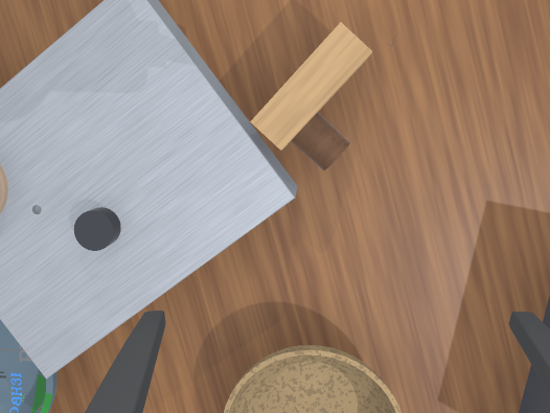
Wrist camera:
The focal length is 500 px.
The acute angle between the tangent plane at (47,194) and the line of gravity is 90 deg.
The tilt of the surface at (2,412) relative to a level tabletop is 33 deg.
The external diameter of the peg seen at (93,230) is 0.022 m.
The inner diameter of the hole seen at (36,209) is 0.005 m.
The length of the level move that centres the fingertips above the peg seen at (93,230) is 0.122 m.
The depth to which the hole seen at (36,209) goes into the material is 0.003 m.
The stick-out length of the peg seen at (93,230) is 0.011 m.
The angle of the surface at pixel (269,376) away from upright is 45 deg.
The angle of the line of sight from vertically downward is 11 deg.
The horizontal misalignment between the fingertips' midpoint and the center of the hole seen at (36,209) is 0.159 m.
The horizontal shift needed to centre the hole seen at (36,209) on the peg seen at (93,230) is 0.038 m.
